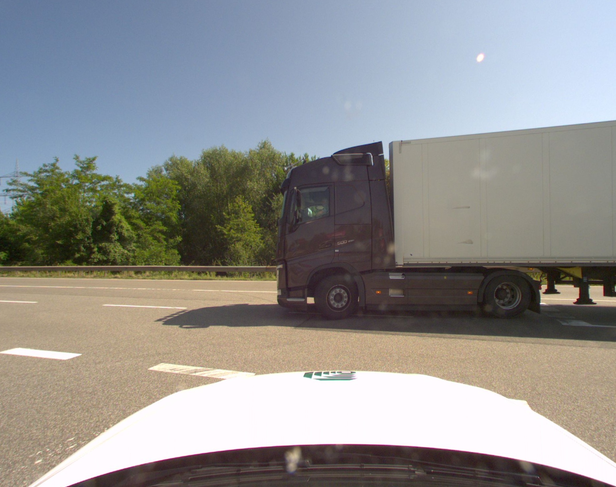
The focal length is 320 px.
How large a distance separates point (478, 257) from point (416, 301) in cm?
165

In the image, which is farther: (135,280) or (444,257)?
(135,280)

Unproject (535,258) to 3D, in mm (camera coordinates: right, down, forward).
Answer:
(4875, 323, 6552)

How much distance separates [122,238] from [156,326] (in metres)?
24.7

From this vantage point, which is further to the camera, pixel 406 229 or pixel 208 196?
pixel 208 196

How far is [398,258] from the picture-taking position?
706 centimetres

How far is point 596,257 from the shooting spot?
20.0 ft

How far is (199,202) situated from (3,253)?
19.0 m

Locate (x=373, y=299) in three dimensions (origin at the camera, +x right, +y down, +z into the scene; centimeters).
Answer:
(148, 123, 704)

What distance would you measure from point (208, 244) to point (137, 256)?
12429 millimetres

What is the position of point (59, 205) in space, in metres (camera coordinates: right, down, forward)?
(-21.68, -3.32, 29.58)

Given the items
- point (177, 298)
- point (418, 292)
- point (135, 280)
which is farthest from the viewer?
point (135, 280)

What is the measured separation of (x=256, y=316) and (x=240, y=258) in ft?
51.7

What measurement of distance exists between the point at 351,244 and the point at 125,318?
5.68 metres

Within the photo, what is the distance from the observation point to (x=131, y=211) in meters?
31.3

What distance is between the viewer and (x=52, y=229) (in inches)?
1171

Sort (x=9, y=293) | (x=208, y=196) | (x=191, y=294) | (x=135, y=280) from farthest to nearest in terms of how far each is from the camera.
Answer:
(x=208, y=196) > (x=135, y=280) > (x=9, y=293) > (x=191, y=294)

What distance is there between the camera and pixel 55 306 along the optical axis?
10.2m

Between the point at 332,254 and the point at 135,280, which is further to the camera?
the point at 135,280

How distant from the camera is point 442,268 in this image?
362 inches

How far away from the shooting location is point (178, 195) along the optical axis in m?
34.7

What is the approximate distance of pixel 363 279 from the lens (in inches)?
277

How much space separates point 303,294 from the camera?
7.45 m
